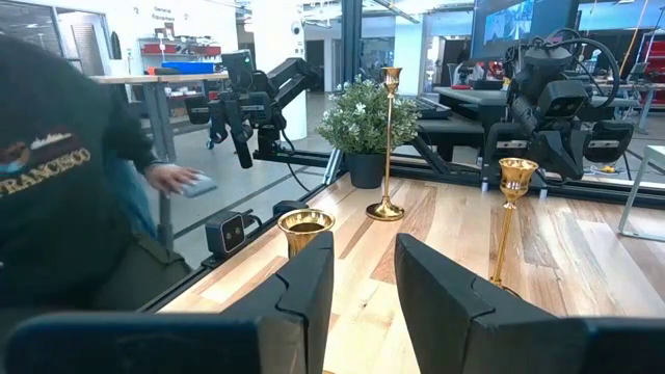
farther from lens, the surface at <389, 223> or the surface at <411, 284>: the surface at <389, 223>
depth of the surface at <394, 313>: 0.350m
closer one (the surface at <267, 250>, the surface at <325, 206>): the surface at <267, 250>
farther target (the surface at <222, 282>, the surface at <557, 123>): the surface at <557, 123>
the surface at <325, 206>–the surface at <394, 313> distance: 0.292m
